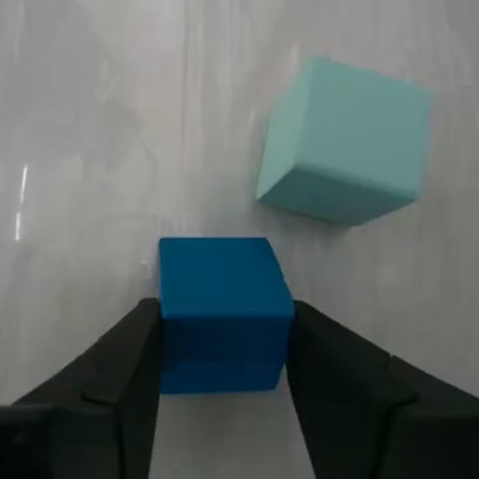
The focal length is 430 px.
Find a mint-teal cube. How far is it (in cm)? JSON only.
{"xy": [341, 143], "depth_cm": 8.9}
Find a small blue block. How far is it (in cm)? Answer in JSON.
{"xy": [221, 281], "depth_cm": 9.7}
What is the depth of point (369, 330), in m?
0.114
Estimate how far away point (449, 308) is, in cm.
11.9
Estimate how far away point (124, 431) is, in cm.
6.4
